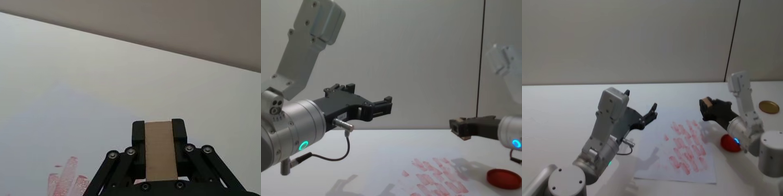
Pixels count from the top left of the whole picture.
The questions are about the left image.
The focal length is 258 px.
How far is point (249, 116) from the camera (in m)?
0.309
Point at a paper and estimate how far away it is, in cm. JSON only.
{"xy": [41, 126], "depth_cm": 28.6}
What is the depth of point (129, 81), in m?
0.351
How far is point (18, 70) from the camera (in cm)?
35.6
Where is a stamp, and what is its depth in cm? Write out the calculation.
Location: (160, 156)
Edge pixels: (146, 151), (174, 150)
Size in the image = √((174 - 146)² + (151 - 150)²) = 28 px
Physical size ≈ 1.6 cm
Depth = focal length × physical size / size in the image = 258 × 1.6 / 28 = 14.7 cm
